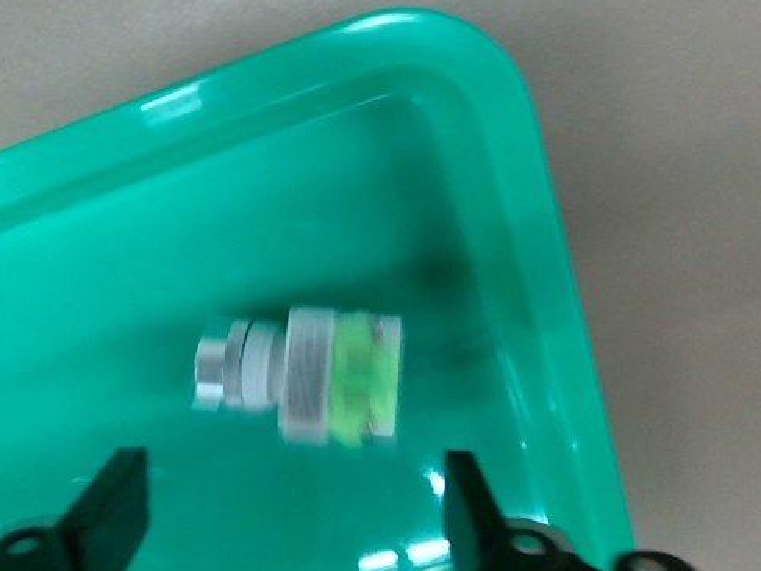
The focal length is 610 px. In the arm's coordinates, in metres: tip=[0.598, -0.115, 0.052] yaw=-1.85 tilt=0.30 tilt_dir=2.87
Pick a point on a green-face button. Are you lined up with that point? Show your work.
Green-face button: at (307, 374)
Going straight down, the gripper lands at: (300, 420)
Offset right in the image ≈ 0.003 m
Offset up in the image ≈ 0.012 m
Image right, in the arm's axes = (cos(yaw), sin(yaw)) = (cos(-1.85), sin(-1.85)) = (-0.276, -0.961)
Image up, in the arm's axes = (-sin(yaw), cos(yaw)) = (0.961, -0.276)
Move = offset right * image right + offset up * image up = 0.003 * (-0.276, -0.961) + 0.012 * (0.961, -0.276) = (0.011, -0.006) m
New position = tip + move = (0.598, -0.115) + (0.011, -0.006) = (0.609, -0.121) m
Distance to move = sqrt(0.011^2 + (-0.006)^2) = 0.013 m
Lined up (within 0.02 m)? 0.013 < 0.02, so yes
